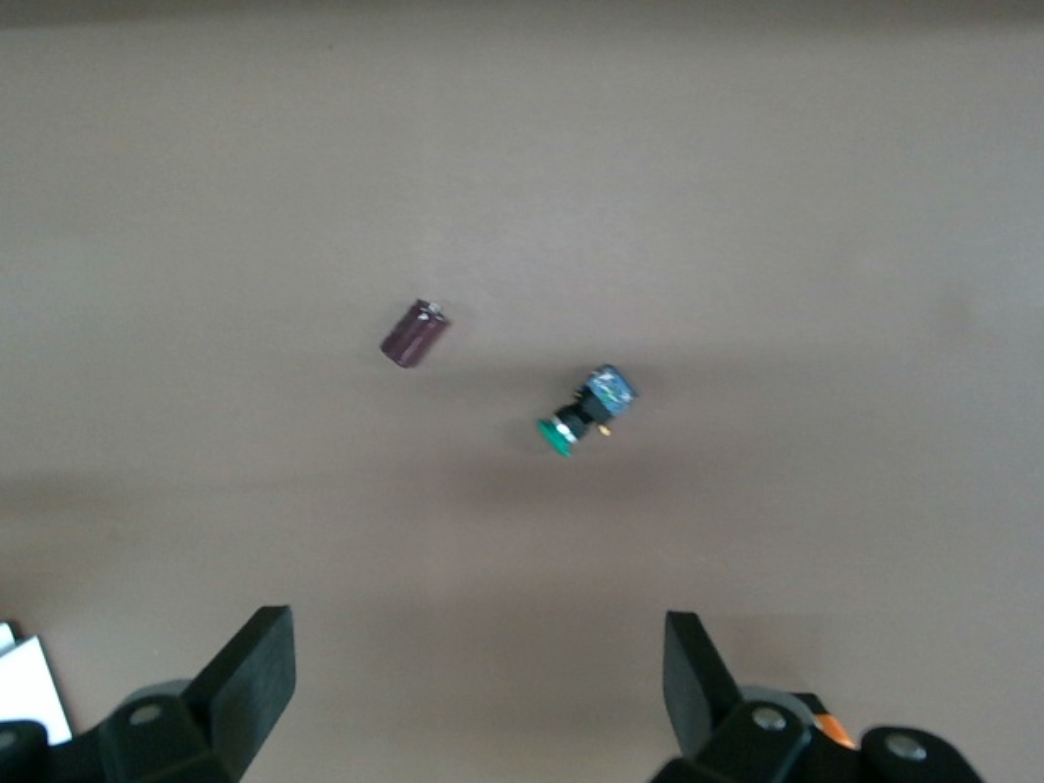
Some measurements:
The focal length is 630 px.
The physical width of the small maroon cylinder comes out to 0.032 m.
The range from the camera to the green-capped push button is 0.503 m.
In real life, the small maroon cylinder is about 0.056 m long.
